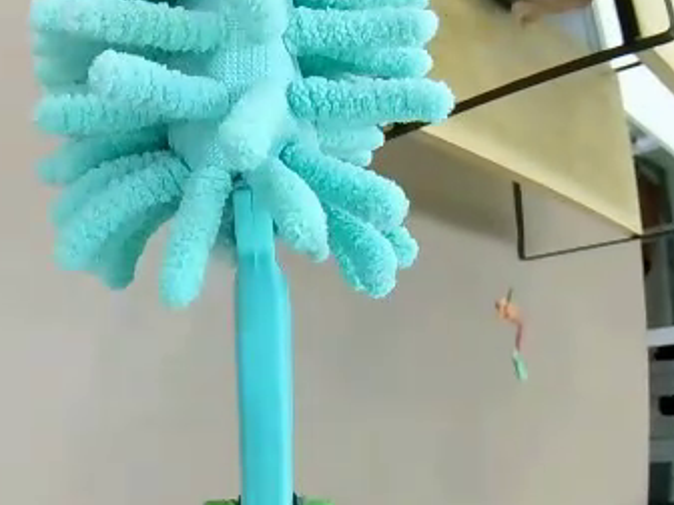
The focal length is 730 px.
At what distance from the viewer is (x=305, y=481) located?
23.22 inches

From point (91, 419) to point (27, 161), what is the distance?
0.19 metres

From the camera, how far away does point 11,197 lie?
0.46 m

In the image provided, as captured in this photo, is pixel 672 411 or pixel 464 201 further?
pixel 672 411

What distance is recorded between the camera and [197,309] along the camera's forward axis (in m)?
0.55

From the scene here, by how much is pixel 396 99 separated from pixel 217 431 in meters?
0.45

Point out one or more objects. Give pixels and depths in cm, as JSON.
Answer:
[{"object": "teal fluffy duster", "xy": [233, 55], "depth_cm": 11.0}]

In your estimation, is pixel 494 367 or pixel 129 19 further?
pixel 494 367

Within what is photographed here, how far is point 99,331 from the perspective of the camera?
1.599ft

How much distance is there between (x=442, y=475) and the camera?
714 mm

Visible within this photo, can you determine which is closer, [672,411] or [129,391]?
[129,391]

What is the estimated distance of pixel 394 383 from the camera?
2.244ft

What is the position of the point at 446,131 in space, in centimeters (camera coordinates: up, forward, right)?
(9.0, 53.3, 8.2)

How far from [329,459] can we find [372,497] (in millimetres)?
65

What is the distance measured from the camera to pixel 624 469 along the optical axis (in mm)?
1014

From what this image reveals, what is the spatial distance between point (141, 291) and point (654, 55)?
0.38 m

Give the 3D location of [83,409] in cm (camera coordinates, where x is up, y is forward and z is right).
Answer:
(-10.6, 46.7, -17.3)

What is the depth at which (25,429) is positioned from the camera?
0.43 metres
